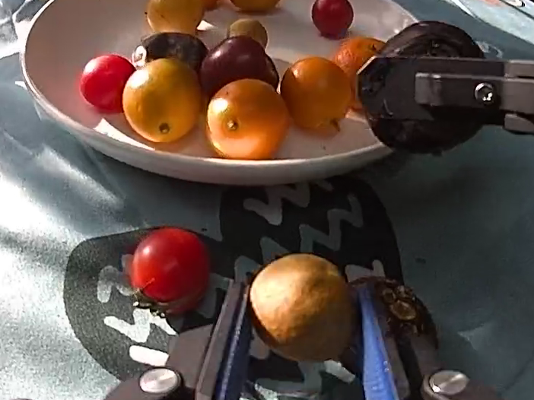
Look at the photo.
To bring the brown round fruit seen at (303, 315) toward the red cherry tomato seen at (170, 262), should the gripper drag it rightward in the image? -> No
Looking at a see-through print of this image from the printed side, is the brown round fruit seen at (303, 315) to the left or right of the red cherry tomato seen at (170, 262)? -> Right
